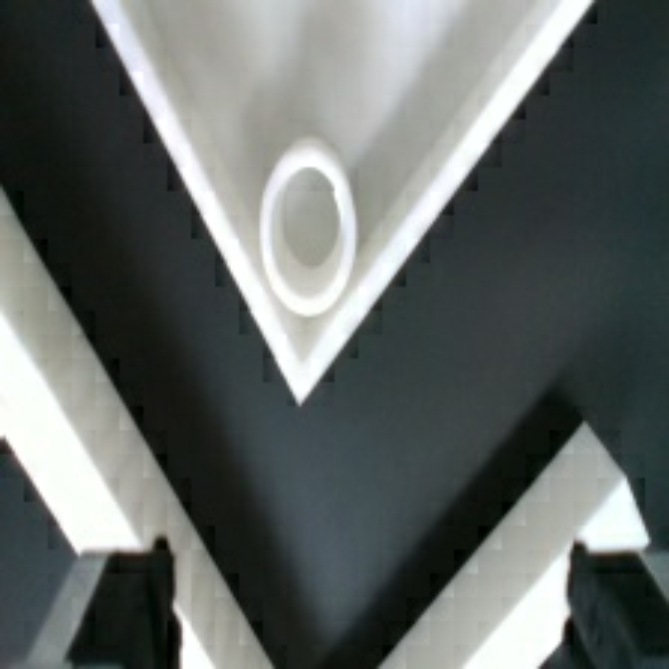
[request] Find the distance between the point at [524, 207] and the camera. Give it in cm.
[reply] That's 18.4 centimetres.
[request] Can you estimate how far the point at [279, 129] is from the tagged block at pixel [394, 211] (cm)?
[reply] I can't find the tagged block in this picture.
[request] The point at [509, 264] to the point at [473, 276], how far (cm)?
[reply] Just about 1.4 centimetres.
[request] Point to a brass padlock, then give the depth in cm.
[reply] I don't see a brass padlock.
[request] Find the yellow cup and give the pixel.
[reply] I can't answer that: there isn't a yellow cup in the photo.
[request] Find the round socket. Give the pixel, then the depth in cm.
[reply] [306, 234], 18.0 centimetres
